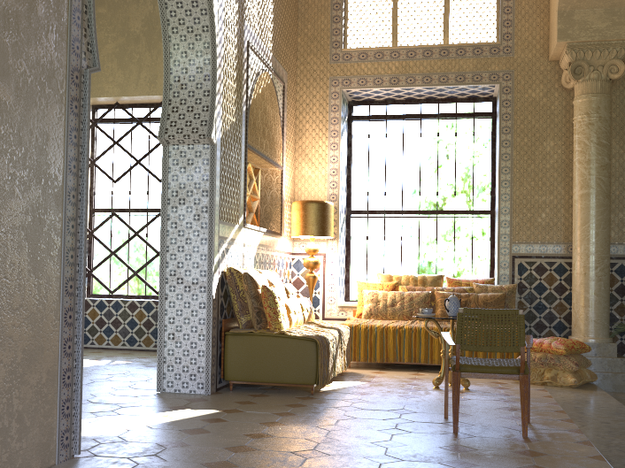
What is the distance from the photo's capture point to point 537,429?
7.88 metres

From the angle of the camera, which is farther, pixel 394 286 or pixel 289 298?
pixel 394 286

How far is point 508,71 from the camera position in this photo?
14.1 m

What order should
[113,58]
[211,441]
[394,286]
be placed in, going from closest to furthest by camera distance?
[211,441] → [394,286] → [113,58]

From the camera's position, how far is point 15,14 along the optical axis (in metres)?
5.30

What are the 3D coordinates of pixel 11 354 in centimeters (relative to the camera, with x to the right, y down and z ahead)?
(-205, 82, 525)

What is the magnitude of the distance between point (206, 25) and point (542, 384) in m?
6.81

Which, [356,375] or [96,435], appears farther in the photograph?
[356,375]

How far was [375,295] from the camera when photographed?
44.3ft

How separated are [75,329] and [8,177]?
4.89 feet

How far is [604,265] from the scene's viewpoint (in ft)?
41.8

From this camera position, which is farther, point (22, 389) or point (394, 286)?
point (394, 286)

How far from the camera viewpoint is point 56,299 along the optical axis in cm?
585

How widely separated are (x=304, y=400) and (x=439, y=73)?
732 cm

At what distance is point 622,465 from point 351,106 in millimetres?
10261

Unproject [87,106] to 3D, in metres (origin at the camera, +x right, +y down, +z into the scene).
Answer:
(-1.82, -1.03, 6.28)

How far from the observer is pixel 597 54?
12.8 metres

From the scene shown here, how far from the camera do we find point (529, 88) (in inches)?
551

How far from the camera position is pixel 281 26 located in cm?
1346

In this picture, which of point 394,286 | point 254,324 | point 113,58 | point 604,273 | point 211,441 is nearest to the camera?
point 211,441

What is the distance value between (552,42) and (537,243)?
11.2 ft

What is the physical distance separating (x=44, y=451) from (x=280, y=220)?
815 centimetres

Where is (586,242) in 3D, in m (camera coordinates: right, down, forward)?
(4.40, 0.15, 12.80)
